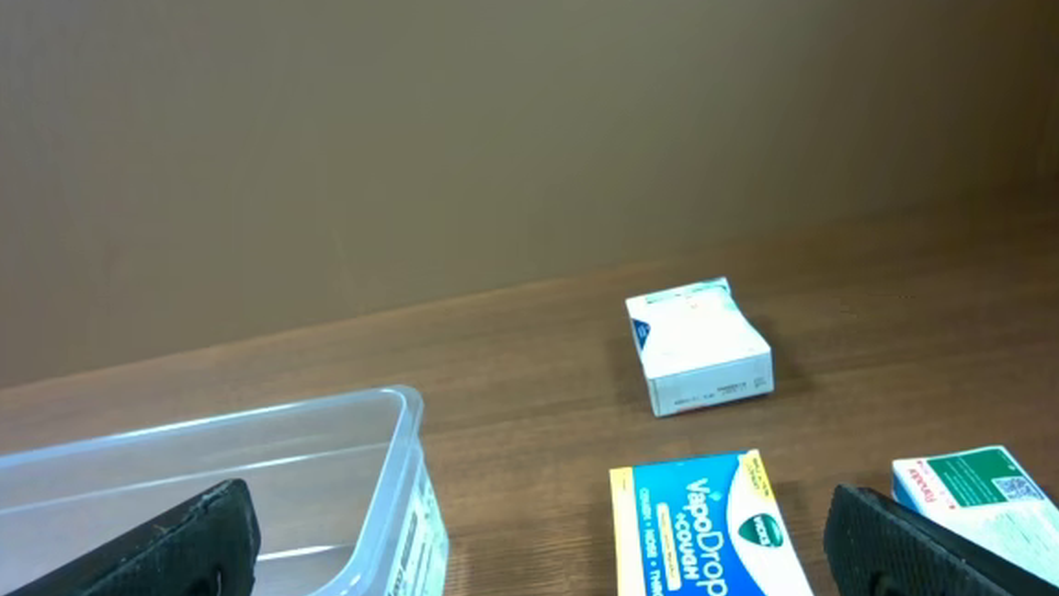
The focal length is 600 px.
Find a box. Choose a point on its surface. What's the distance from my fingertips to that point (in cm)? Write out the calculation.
Where the fingertips would meet: pixel (555, 513), depth ≈ 9.5 cm
Box: pixel (703, 350), depth ≈ 39.1 cm
Forward = object depth - fingertip depth = 39.1 - 9.5 = 29.6 cm
Right of the fingertips ≈ 9.6 cm
Down from the fingertips ≈ 0.2 cm
Distance = sqrt(forward^2 + right^2 + down^2) = sqrt(29.6^2 + 9.6^2 + 0.2^2) = 31.1 cm
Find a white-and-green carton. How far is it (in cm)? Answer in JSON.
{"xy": [969, 488], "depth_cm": 27.0}
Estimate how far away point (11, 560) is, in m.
0.343
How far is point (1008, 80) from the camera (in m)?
0.563
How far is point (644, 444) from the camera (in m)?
0.380
